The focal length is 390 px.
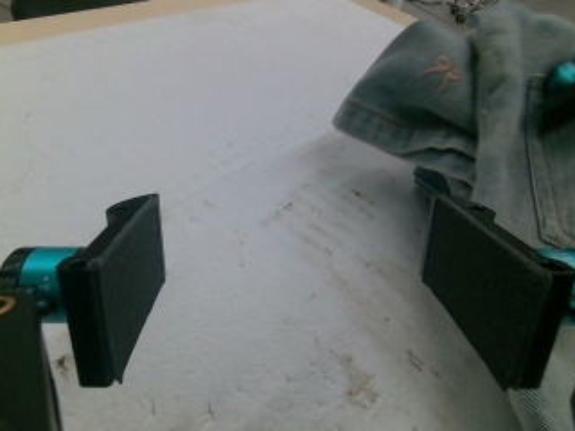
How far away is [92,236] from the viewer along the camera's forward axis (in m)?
0.180

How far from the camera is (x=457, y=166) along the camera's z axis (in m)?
0.224

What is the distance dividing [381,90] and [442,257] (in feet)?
0.493

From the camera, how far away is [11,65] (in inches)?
10.10

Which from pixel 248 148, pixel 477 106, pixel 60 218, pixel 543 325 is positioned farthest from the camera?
pixel 248 148

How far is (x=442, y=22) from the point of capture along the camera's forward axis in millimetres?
2638

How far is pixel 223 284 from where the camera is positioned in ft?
0.592

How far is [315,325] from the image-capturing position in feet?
0.583

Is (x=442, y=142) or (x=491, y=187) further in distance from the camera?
(x=442, y=142)

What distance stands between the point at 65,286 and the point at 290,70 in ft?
1.018

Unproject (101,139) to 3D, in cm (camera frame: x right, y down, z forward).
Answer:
(-11.3, -4.6, 22.8)

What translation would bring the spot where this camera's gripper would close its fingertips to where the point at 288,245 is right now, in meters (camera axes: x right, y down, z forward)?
(-0.002, 0.009, 0.093)

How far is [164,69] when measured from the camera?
298 mm

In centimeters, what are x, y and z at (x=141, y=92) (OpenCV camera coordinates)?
(-10.5, -8.8, 27.0)

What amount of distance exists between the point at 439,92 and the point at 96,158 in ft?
0.641

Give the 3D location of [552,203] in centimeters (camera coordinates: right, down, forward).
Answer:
(12.6, -0.6, 19.5)

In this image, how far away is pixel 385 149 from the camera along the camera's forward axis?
0.772 feet

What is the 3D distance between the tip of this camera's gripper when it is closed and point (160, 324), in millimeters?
82

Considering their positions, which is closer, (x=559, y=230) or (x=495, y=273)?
(x=495, y=273)

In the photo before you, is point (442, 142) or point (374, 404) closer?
point (374, 404)

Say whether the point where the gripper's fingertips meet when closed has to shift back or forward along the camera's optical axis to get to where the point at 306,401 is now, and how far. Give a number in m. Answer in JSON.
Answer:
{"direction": "forward", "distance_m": 0.041}

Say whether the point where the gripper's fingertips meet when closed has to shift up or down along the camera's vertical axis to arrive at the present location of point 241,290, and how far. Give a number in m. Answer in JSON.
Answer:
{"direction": "down", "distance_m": 0.029}

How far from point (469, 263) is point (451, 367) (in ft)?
0.359

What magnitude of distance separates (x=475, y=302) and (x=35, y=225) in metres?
0.185

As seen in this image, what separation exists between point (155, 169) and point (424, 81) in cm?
15.9

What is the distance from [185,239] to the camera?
0.193 m

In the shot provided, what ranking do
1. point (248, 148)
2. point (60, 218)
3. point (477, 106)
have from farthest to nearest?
1. point (248, 148)
2. point (477, 106)
3. point (60, 218)
